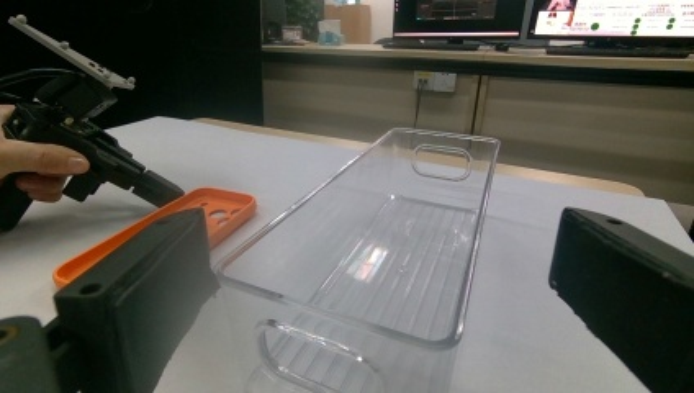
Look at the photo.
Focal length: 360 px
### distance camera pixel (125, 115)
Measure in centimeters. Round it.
The camera is 134cm from pixel (125, 115).

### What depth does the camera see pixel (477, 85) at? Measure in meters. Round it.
The depth is 1.43m.

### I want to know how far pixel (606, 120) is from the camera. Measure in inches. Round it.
Maybe 51in.

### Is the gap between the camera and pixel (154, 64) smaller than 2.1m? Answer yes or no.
yes

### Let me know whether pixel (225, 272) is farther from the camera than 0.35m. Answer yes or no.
no

